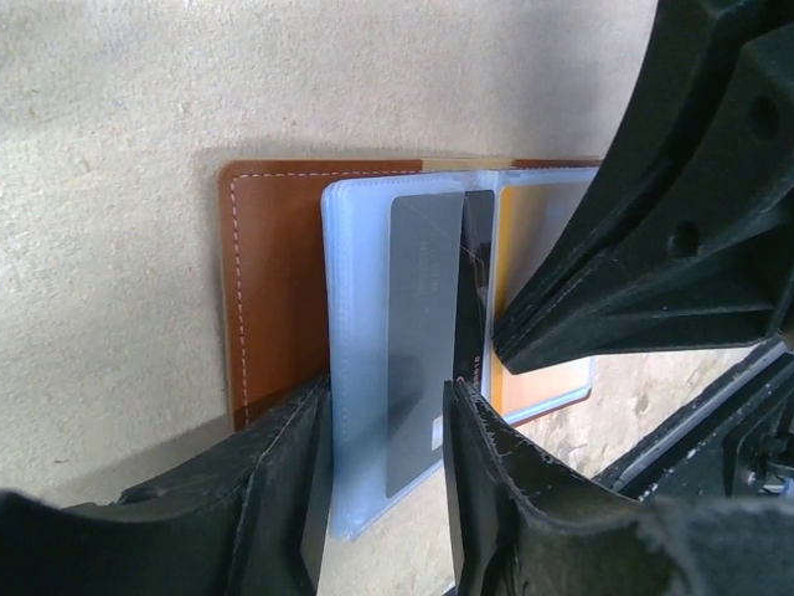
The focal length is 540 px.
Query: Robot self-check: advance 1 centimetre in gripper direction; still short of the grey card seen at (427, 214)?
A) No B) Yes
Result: B
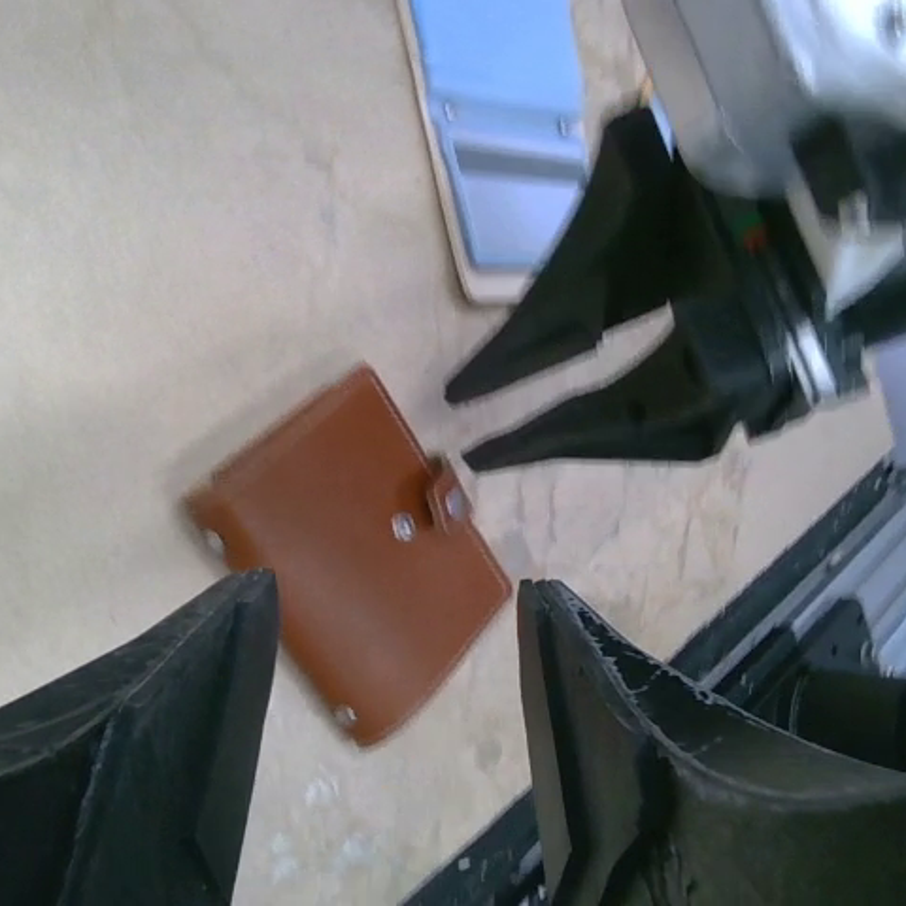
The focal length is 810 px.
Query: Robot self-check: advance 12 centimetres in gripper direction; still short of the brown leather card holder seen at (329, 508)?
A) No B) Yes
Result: A
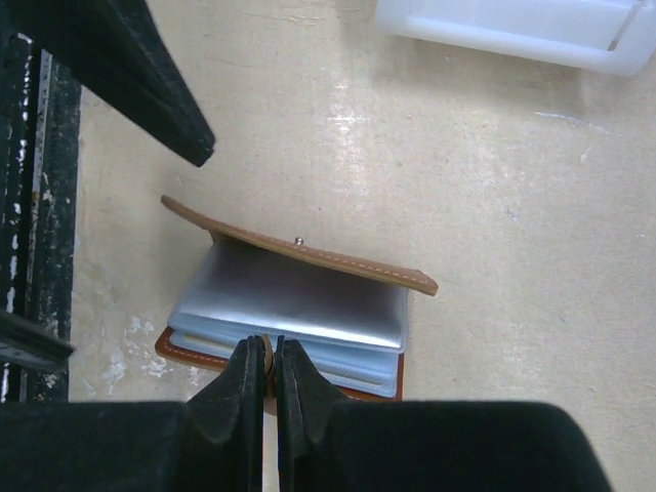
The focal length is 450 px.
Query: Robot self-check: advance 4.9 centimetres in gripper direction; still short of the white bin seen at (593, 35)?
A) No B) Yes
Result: B
